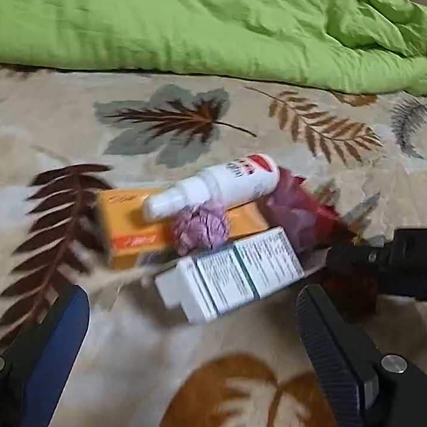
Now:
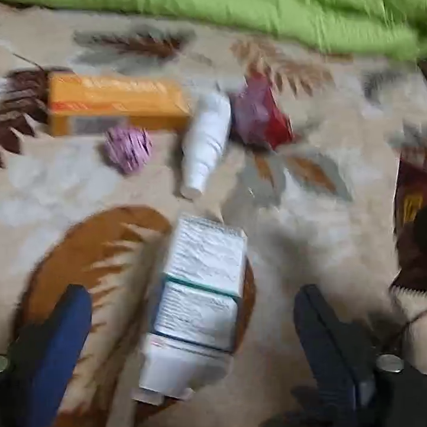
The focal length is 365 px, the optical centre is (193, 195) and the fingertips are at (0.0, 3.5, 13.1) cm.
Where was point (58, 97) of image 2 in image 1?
[117, 231]
